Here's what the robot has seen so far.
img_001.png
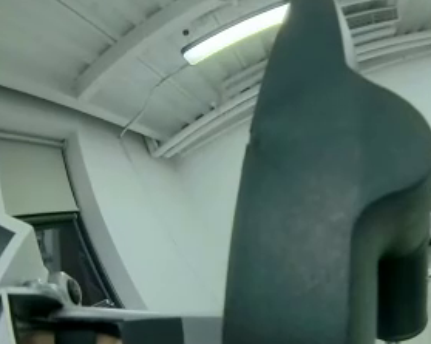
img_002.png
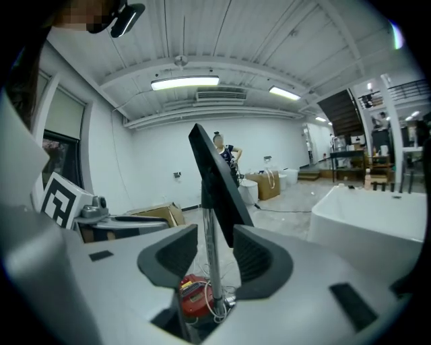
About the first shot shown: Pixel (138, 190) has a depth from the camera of 258 centimeters.
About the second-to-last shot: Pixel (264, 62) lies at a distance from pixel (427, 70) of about 213 centimeters.
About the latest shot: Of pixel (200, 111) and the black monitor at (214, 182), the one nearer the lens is the black monitor at (214, 182).
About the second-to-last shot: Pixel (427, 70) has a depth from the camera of 239 centimeters.
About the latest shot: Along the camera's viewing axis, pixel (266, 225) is 139 centimeters out.
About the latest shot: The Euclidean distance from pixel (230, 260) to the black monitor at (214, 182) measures 121 centimeters.
